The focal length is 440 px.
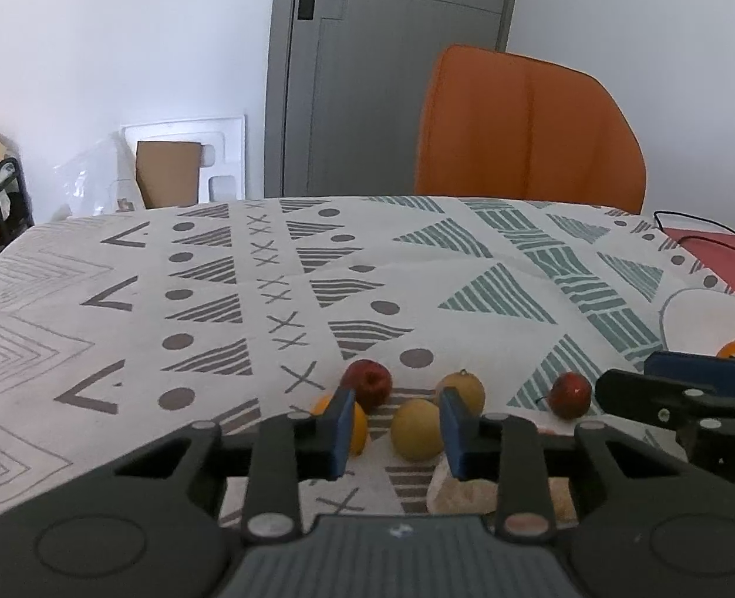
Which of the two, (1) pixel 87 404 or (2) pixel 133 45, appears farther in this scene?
(2) pixel 133 45

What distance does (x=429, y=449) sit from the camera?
18.0 centimetres

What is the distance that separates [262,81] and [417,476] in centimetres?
147.2

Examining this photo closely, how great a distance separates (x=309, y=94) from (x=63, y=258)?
4.268 feet

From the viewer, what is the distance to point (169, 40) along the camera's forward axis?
3.828 feet

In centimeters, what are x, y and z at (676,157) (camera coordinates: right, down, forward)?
(73.5, -34.3, 81.9)

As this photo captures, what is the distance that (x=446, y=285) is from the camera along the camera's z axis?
0.969 ft

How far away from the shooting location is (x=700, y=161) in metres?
0.75

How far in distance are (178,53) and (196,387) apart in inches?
56.52

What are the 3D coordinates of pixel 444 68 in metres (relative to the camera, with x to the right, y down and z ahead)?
(0.110, -0.343, 0.579)

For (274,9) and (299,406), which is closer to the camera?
(299,406)

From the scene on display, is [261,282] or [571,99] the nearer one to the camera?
[261,282]

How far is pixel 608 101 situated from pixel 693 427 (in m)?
0.78

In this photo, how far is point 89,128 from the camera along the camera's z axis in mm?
1244

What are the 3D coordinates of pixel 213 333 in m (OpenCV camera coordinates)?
(-0.086, 0.020, 0.234)

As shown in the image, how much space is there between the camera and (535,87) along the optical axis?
661 mm

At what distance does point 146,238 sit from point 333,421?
276mm

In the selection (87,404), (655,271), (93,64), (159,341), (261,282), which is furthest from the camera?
(93,64)

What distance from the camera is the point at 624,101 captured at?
3.103ft

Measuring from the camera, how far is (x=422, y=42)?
1372 mm

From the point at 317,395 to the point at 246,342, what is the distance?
54 mm

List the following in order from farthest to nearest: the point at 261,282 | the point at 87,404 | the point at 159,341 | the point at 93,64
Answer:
the point at 93,64 > the point at 261,282 > the point at 159,341 > the point at 87,404

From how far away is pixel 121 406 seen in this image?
0.18 metres
